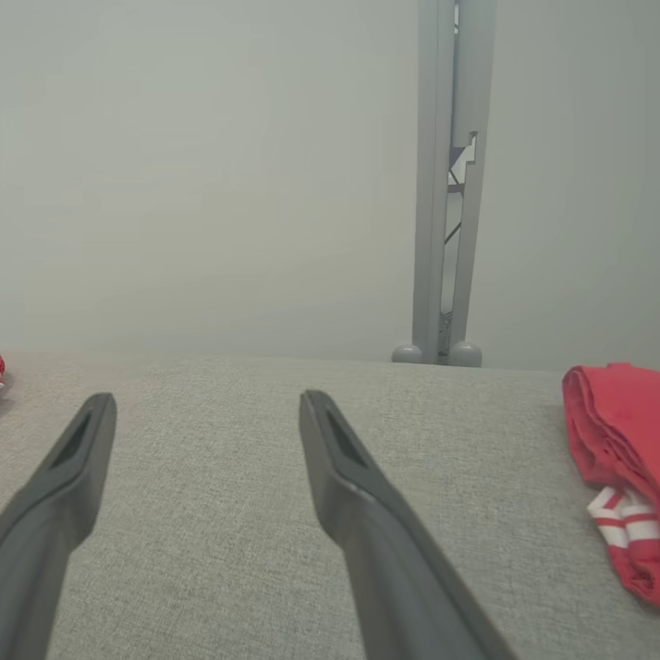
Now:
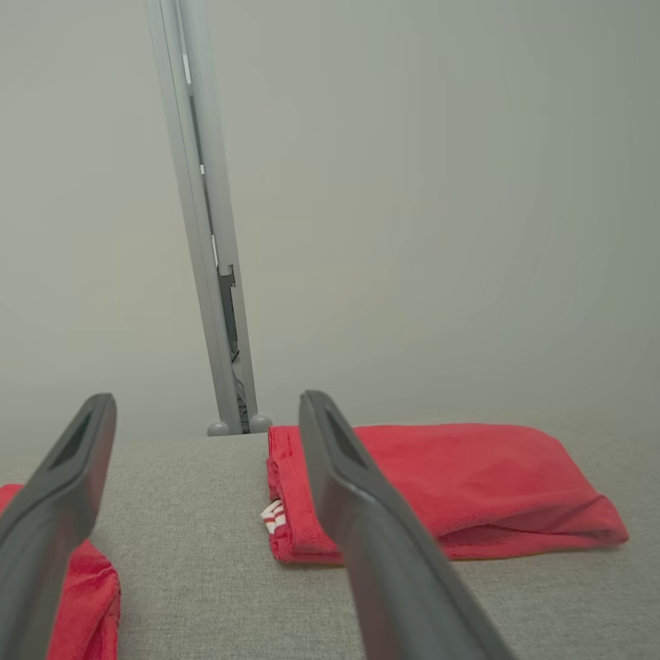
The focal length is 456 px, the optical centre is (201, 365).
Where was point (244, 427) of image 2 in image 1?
[441, 355]
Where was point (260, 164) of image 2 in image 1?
out of view
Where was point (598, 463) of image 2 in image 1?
out of view
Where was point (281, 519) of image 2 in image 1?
[643, 528]
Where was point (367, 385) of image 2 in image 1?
[637, 321]
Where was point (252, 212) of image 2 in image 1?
[521, 52]
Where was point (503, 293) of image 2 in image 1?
out of view
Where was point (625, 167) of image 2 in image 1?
out of view
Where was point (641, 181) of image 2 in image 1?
out of view
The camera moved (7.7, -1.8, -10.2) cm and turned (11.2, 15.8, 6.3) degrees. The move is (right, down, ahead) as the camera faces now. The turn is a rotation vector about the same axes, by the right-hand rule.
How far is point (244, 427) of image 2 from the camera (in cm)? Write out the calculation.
In image 1: (441, 355)
Lens distortion: small
Corrected for the turn = (441, 355) rotated by (-11.2, -15.8, -6.3) degrees = (301, 424)
Parallax in x = 301 - 244 = 57 px
Pixels from centre = 301 - 201 = 100 px
Depth = (focal length · move right - pixels from centre · move ahead) / parallax = (456 · 7.7 - 100 · (-10.2)) / 57 = (3511.2 - (-1020)) / 57 = 4531.2 / 57 = 79.5 cm
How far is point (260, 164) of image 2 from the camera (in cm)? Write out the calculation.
In image 1: out of view, so can't triangulate
Estimated depth ≈ 64.4 cm
